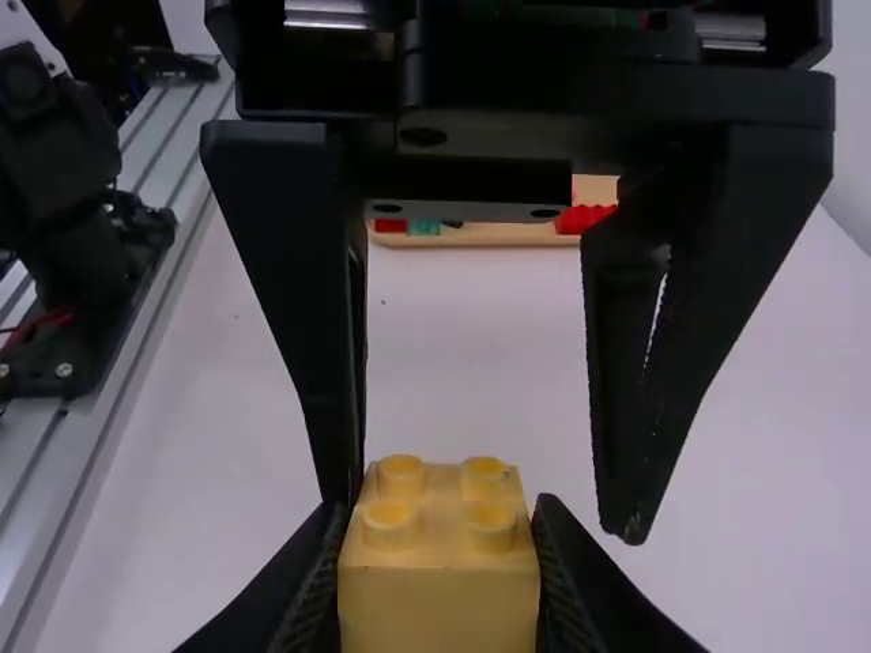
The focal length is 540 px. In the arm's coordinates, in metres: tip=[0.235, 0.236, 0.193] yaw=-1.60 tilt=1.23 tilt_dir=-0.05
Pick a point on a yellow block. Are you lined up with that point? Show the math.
Yellow block: pixel (437, 561)
Going straight down, the gripper lands at: (441, 528)
Offset right in the picture ≈ -0.002 m
Offset up in the picture ≈ -0.010 m
Picture right, in the arm's axes = (cos(yaw), sin(yaw)) = (cos(-1.60), sin(-1.60)) = (-0.029, -1.000)
Picture up, in the arm's axes = (-sin(yaw), cos(yaw)) = (1.000, -0.029)
Move = offset right * picture right + offset up * picture up = -0.002 * (-0.029, -1.000) + (-0.010) * (1.000, -0.029) = (-0.010, 0.002) m
Target = tip + move = (0.235, 0.236) + (-0.010, 0.002) = (0.225, 0.238) m
Distance to move = sqrt((-0.010)^2 + 0.002^2) = 0.010 m
Lined up (within 0.02 m)? 0.010 < 0.02, so yes
